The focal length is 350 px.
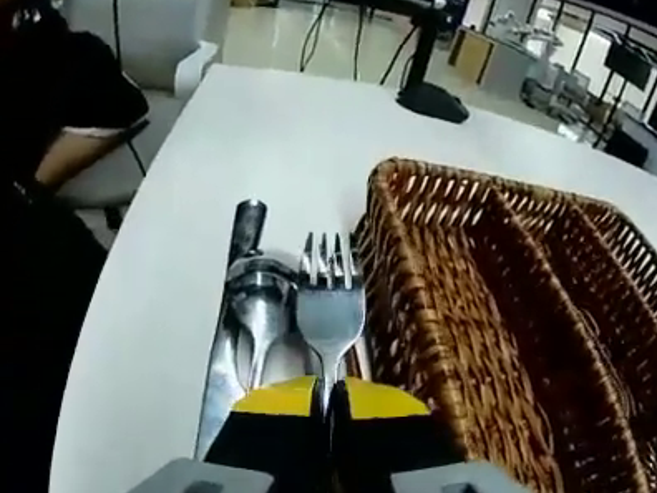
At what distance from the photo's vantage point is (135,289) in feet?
0.506

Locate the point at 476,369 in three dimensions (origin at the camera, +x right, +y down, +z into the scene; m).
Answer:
(0.073, 0.061, 0.154)

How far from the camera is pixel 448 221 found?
0.226 metres

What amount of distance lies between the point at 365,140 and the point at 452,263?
16.5 centimetres

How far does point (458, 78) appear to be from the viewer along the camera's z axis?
4.142m

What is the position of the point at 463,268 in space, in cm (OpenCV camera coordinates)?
(8.4, 1.4, 20.8)

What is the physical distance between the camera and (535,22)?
4309mm

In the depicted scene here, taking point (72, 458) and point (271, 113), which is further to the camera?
point (271, 113)

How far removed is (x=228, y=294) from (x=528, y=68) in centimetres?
528.8

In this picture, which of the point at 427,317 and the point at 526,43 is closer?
the point at 427,317

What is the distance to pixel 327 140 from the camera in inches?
12.15

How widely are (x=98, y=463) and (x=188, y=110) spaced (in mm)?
310

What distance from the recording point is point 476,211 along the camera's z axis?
0.220m

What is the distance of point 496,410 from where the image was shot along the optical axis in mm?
139

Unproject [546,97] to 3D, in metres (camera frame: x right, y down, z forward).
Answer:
(3.145, -2.095, 3.990)

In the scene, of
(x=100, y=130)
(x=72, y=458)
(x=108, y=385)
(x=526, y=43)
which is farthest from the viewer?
(x=526, y=43)

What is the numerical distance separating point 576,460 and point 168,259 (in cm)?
22.8

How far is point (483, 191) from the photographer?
0.210 m

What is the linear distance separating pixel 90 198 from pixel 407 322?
691mm

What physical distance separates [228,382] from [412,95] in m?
0.415

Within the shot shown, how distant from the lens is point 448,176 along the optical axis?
7.94 inches

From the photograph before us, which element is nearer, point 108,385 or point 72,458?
point 72,458

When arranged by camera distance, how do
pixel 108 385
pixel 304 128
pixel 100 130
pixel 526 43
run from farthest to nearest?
pixel 526 43 > pixel 100 130 > pixel 304 128 > pixel 108 385
